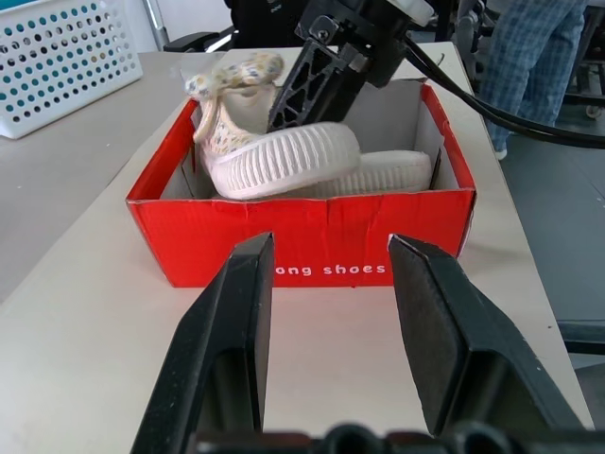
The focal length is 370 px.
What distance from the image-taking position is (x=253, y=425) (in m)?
0.069

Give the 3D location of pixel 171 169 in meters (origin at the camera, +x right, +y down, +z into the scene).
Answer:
(-0.088, -0.039, 0.254)

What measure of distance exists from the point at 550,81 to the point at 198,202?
164.1cm

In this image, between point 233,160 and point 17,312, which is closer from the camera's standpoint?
point 233,160

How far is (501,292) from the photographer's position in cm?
23.5

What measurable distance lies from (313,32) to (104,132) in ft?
1.201

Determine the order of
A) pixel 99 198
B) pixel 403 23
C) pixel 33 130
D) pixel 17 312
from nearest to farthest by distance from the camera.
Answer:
pixel 403 23 → pixel 17 312 → pixel 99 198 → pixel 33 130

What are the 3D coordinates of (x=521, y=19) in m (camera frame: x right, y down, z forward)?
(0.718, -0.682, 1.210)

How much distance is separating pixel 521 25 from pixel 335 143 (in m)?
1.394

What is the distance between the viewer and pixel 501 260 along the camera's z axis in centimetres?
25.3

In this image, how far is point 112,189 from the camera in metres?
0.367

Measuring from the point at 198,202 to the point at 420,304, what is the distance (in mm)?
149

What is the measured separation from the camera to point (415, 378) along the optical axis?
0.080 meters

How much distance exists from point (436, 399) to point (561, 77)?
1.710 meters

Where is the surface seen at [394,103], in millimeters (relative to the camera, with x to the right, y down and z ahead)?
(75, -100, 301)

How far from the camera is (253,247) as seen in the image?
86mm

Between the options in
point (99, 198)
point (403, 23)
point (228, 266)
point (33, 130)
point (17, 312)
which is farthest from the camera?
point (33, 130)

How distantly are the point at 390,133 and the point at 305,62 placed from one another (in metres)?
0.133

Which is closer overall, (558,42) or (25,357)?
(25,357)

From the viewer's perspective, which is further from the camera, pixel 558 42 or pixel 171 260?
pixel 558 42

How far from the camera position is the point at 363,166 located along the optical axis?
232 mm

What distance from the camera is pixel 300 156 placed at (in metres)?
0.192

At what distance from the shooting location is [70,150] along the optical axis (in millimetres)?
439
